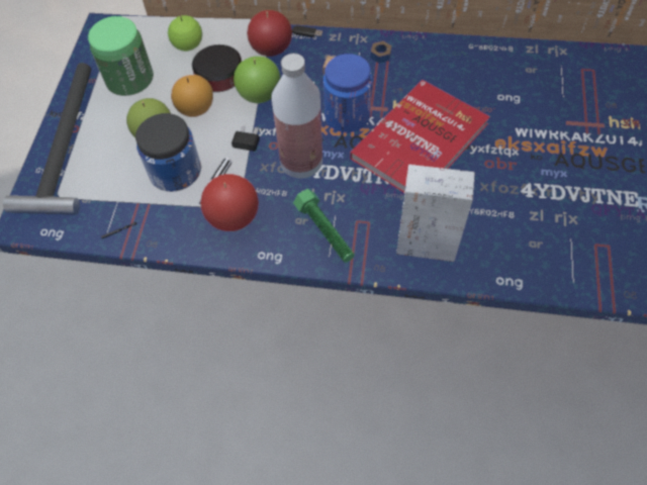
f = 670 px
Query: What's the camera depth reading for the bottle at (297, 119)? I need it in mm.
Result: approximately 924 millimeters
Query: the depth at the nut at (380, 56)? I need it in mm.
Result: approximately 1145 millimeters
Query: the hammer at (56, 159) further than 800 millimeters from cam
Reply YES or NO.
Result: YES
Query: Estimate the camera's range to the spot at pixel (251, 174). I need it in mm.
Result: approximately 1049 millimeters
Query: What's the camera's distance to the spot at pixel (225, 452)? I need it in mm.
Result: approximately 1454 millimeters
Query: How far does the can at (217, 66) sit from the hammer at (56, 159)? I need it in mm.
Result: approximately 303 millimeters
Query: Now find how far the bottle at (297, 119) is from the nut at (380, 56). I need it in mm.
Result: approximately 296 millimeters
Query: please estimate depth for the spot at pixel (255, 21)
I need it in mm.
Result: approximately 1122 millimeters
